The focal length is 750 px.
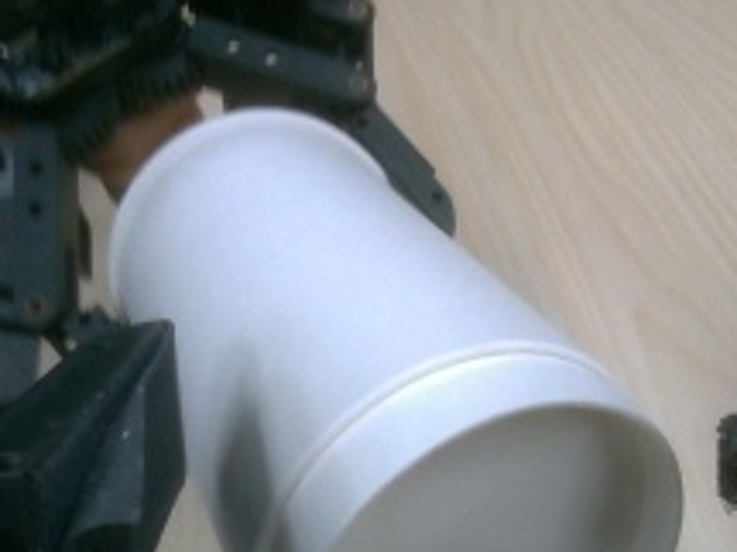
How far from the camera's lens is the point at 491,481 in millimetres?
97

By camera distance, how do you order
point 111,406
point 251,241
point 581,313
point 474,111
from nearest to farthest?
point 111,406 < point 251,241 < point 581,313 < point 474,111

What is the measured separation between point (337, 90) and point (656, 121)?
0.753 feet

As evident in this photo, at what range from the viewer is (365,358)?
0.099 m

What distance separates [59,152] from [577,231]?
0.219m

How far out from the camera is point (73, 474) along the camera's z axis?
6.8 centimetres

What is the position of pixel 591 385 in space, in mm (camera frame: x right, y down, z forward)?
(30, 15, 97)

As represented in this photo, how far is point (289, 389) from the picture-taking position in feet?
0.341

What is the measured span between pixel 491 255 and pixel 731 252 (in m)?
0.102

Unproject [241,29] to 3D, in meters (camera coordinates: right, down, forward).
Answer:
(-0.034, -0.067, 0.208)

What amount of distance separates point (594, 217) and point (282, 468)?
26.2 centimetres

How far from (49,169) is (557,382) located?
0.136 metres

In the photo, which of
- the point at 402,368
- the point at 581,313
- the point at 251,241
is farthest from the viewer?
the point at 581,313

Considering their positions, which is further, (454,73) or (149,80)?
(454,73)

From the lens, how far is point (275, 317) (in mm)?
114

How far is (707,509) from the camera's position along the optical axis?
24.5 cm

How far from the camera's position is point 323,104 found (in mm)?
197

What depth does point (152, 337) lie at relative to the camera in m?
0.088

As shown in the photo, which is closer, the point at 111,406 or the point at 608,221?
the point at 111,406

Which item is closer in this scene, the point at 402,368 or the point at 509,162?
the point at 402,368

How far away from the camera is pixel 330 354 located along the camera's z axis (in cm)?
10.3

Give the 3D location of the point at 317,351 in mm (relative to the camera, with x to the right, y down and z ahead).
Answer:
(-7, 11, 105)
